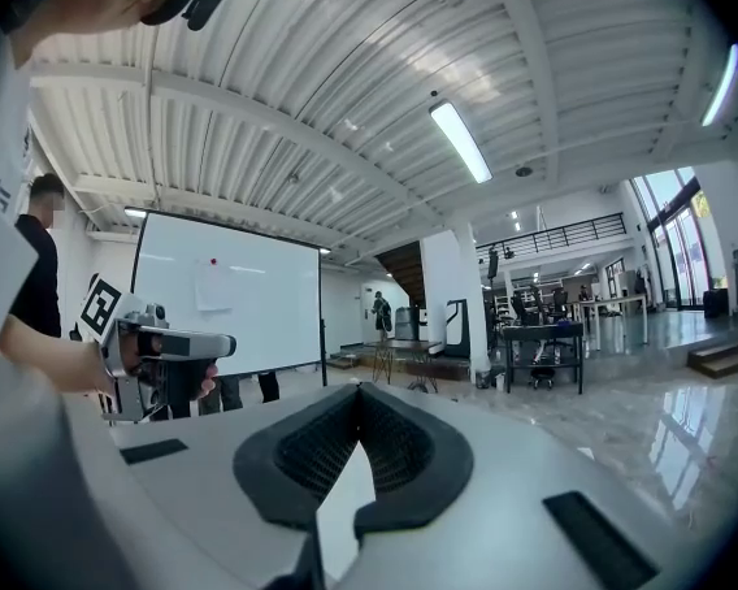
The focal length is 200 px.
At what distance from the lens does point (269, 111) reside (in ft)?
3.797

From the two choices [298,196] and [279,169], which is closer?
[279,169]

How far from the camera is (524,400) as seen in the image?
190.4 centimetres

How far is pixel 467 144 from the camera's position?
55.23 inches

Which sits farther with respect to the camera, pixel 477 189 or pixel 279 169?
pixel 477 189

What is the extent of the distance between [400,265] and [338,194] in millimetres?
2758

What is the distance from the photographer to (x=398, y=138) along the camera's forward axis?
1.693 metres

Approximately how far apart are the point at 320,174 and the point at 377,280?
388.2 centimetres

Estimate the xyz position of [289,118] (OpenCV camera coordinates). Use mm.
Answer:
(-700, -1563, 1295)

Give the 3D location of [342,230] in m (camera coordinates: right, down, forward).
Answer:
(-0.545, -1.325, 3.893)

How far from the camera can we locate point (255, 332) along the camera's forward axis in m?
1.110

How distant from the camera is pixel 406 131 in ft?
5.276

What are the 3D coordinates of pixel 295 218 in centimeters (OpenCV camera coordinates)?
(-128.6, -133.2, 317.5)

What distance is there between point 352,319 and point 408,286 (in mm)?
1839

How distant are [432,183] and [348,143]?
52.53 inches

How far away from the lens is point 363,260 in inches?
207.32

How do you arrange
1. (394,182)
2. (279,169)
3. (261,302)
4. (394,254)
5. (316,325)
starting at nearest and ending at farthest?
(261,302) < (316,325) < (279,169) < (394,182) < (394,254)

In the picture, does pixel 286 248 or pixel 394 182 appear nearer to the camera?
pixel 286 248

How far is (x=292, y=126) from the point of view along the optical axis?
4.364 ft

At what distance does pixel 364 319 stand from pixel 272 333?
14.794 feet

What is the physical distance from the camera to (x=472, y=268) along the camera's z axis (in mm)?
3040

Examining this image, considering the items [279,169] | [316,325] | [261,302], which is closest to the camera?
[261,302]

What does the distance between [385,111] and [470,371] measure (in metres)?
3.516
